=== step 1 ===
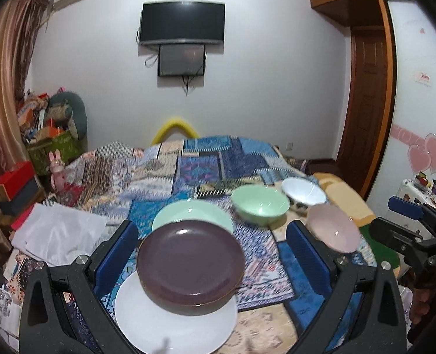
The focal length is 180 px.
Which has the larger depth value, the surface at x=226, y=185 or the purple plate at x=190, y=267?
the surface at x=226, y=185
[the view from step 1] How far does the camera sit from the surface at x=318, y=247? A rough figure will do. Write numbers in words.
eight centimetres
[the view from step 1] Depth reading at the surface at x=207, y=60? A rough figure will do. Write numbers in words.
one hundred thirty-two centimetres
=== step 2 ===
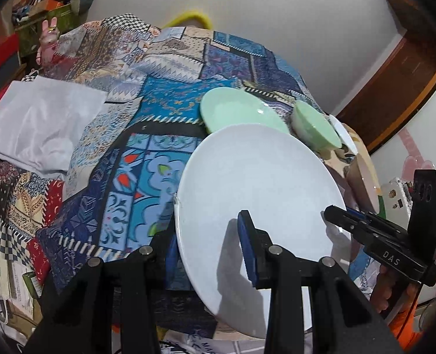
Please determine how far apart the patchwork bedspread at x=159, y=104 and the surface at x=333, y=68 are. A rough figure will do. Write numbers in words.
two hundred ten centimetres
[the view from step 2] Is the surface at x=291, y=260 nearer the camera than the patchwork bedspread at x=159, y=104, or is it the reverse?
the surface at x=291, y=260
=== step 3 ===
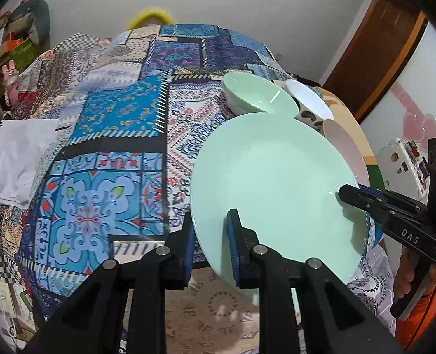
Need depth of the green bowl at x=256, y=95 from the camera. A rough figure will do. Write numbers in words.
thirty-two centimetres
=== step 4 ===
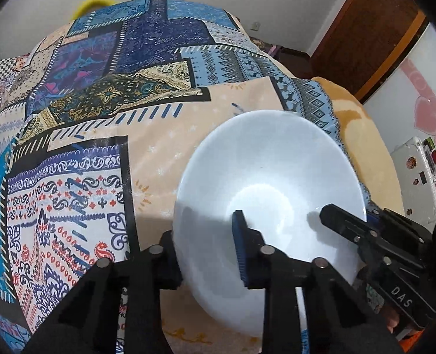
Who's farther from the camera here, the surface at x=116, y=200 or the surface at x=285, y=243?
the surface at x=285, y=243
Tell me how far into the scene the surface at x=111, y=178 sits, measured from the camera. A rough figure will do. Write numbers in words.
eleven centimetres
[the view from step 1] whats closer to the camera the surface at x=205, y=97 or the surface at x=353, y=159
the surface at x=205, y=97
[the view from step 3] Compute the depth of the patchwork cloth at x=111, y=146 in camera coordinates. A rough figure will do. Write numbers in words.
twenty-one centimetres
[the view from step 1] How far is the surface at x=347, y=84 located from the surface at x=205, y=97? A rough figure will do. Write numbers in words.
one hundred eighty-six centimetres
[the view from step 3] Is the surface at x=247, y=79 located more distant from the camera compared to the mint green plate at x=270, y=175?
yes
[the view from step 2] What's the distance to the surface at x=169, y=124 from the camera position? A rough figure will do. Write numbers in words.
twenty-five centimetres
